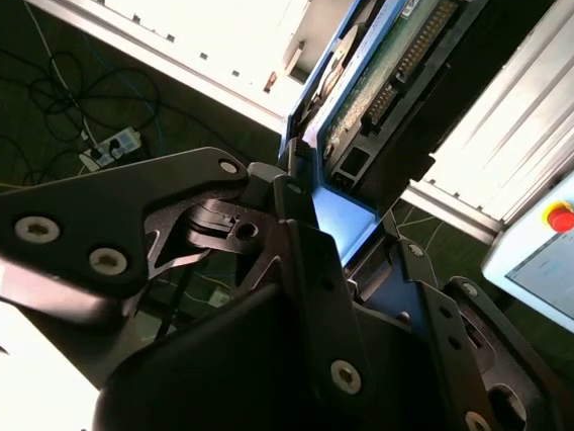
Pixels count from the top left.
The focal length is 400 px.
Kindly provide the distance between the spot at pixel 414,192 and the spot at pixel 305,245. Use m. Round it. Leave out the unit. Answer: 0.46
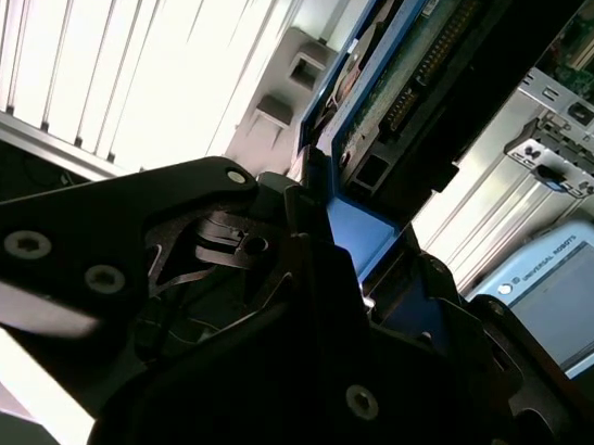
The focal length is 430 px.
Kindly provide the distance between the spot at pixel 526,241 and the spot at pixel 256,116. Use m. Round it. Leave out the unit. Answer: 0.36
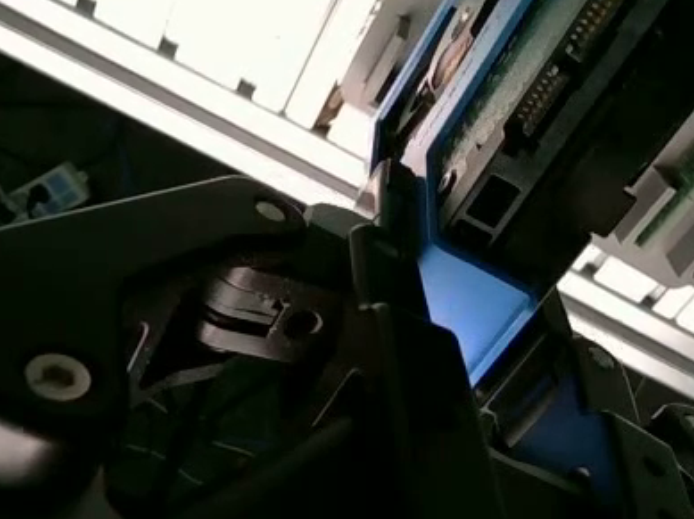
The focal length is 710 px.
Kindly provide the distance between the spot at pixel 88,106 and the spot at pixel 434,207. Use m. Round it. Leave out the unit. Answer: 1.23
